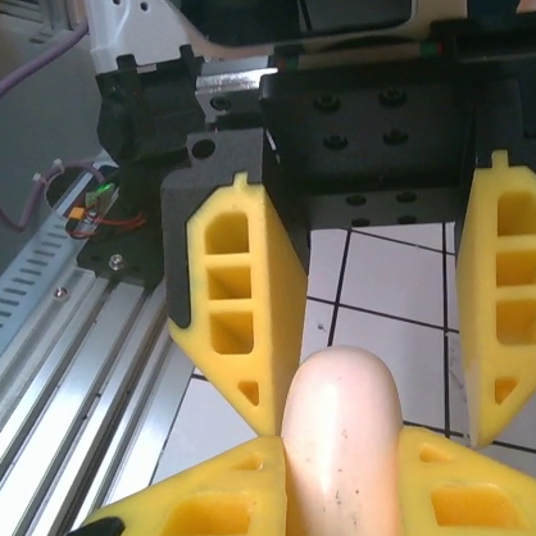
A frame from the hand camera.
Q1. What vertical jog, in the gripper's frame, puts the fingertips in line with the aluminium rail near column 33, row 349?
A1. 14.1 centimeters down.

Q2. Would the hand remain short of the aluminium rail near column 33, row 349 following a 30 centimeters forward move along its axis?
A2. No.

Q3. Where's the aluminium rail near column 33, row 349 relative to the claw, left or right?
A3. Left.

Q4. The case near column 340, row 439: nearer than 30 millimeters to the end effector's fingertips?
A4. Yes.

